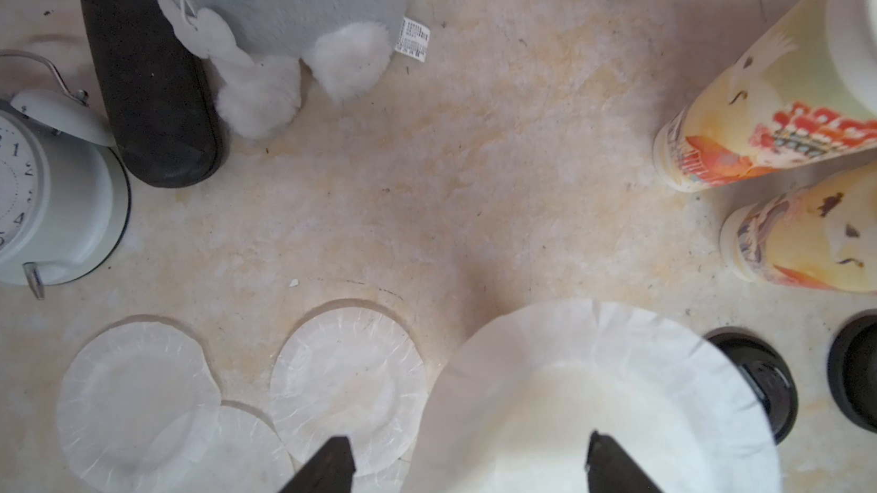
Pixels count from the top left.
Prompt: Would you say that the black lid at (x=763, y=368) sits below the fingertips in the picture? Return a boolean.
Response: False

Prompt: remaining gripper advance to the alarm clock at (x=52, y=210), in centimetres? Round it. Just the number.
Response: 16

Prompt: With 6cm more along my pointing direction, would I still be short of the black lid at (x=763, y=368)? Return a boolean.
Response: True

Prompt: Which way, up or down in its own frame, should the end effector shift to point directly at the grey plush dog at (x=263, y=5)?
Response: up

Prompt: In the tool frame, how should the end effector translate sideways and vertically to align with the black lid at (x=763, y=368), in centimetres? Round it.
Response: 23 to the right, then 11 down

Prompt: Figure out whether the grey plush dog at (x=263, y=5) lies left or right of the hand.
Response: left

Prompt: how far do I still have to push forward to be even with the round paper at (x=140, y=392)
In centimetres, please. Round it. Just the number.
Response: 13

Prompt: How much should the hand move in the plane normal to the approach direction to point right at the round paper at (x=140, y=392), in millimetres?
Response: 249 to the left, then 122 down

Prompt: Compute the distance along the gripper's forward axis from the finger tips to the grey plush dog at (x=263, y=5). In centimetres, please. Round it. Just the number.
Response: 17

